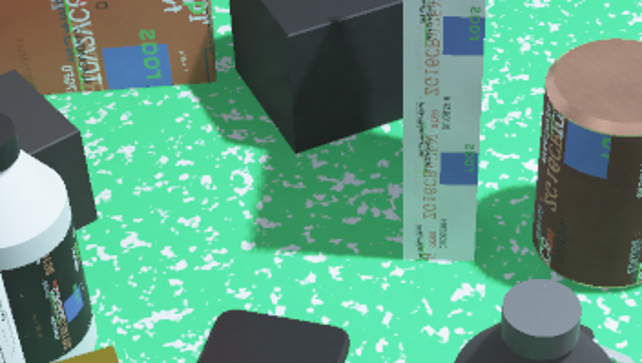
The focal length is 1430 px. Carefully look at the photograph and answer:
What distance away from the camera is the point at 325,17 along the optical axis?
2.555 ft

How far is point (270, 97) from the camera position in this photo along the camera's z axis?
0.833m

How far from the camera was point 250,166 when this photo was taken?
817mm

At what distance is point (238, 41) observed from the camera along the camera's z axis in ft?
2.818

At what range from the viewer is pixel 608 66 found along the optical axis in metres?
0.694

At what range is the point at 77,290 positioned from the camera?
0.687 metres

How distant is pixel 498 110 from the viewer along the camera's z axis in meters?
0.846
